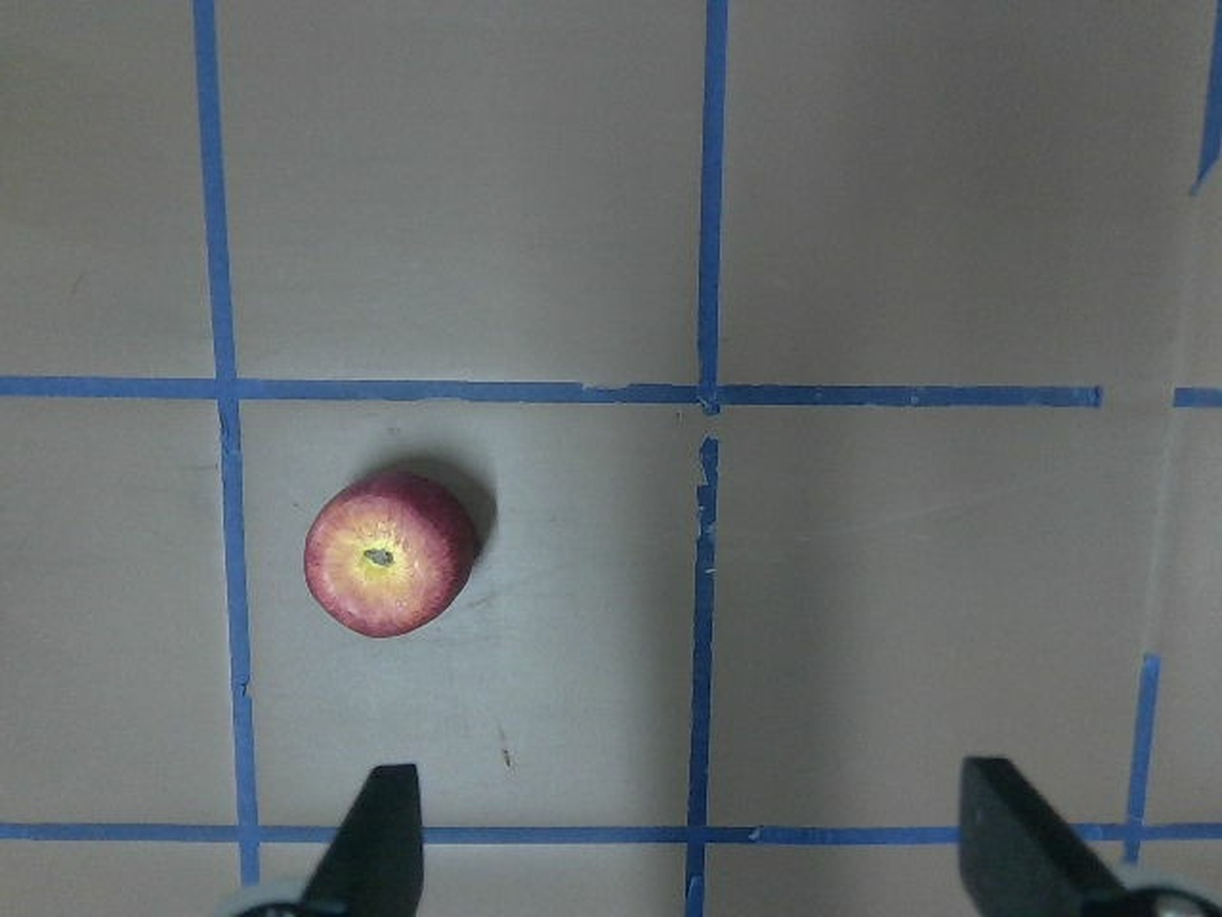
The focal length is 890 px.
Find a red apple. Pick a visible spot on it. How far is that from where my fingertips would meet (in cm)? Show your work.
Where the fingertips would meet: pixel (684, 779), depth ≈ 16.0 cm
Red apple: pixel (392, 539), depth ≈ 39.1 cm
Ahead = object depth - fingertip depth = 39.1 - 16.0 = 23.1 cm
Right of the fingertips ≈ -11.1 cm
Down from the fingertips ≈ -2.3 cm
Distance = sqrt(ahead^2 + right^2 + down^2) = sqrt(23.1^2 + (-11.1)^2 + (-2.3)^2) = 25.7 cm
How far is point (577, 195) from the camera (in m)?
0.43
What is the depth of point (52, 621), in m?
0.46
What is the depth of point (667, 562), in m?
0.46
